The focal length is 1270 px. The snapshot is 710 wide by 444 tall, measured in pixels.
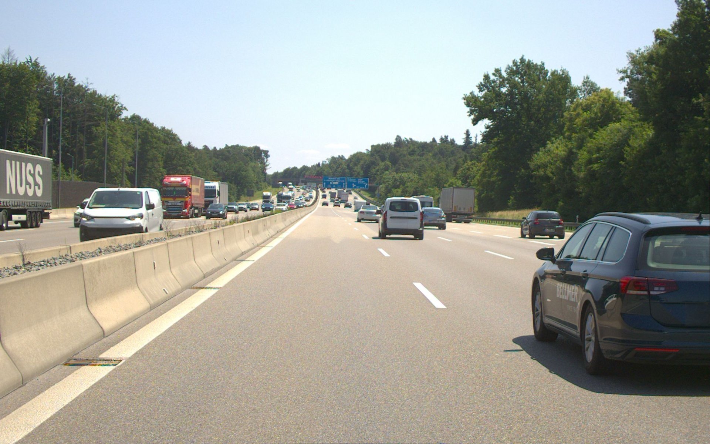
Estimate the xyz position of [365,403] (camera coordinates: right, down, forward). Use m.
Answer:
(0.10, 1.42, 9.76)

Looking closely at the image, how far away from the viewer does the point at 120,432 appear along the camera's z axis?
8.39 m

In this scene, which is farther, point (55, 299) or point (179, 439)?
point (55, 299)

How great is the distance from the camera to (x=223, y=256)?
2712 centimetres

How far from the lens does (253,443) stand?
8133 mm

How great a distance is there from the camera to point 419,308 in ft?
60.3

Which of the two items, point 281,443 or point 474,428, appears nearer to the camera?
point 281,443

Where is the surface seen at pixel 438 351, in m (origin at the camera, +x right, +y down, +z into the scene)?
(0.89, 1.38, 13.14)

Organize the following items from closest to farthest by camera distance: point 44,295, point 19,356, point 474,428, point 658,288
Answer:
point 474,428, point 658,288, point 19,356, point 44,295

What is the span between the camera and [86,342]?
40.5ft

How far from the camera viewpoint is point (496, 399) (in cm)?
999

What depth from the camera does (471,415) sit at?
929 cm

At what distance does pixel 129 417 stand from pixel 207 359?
336 cm

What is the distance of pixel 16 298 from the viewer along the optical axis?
414 inches

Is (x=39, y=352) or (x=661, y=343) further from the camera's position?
(x=39, y=352)

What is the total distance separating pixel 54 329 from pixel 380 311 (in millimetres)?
7016

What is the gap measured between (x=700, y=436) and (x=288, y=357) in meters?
5.01

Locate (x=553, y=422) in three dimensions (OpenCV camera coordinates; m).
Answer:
(1.42, 1.44, 8.95)

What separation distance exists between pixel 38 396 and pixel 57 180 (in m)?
65.2

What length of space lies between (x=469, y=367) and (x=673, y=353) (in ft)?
10.2

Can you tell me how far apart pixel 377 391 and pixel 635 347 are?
2.09 metres

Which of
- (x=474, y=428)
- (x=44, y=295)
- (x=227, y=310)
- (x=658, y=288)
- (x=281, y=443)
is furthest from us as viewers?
(x=227, y=310)

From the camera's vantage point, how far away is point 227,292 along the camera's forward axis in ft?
68.9
